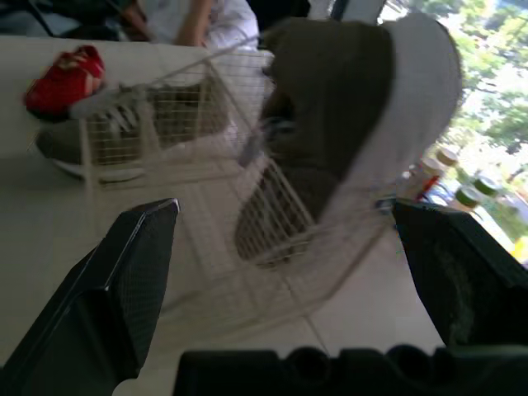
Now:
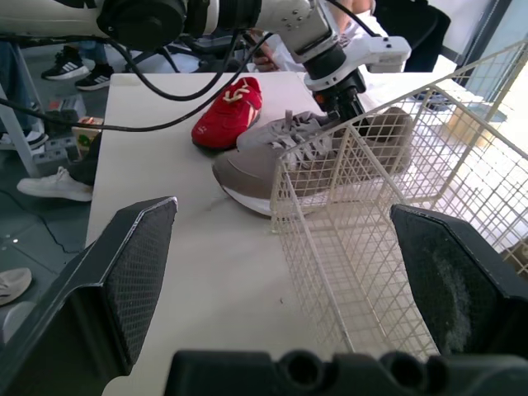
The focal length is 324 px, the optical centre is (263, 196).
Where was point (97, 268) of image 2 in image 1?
on the gripper
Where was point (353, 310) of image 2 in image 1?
hidden
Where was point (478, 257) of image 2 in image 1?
on the gripper
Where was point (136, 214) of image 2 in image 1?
on the gripper
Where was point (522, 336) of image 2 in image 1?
on the gripper
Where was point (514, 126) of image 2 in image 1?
hidden
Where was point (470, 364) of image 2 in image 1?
on the gripper
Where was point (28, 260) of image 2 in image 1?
out of view
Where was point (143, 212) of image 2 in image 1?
on the gripper
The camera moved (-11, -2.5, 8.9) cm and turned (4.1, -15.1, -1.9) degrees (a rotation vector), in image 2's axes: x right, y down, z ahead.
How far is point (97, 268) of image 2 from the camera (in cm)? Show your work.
In image 1: it moves with the camera, so can't triangulate
Depth by eye ~ 6.1 cm
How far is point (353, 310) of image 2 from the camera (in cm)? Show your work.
In image 1: hidden, so can't triangulate
Depth by eye ~ 31.0 cm
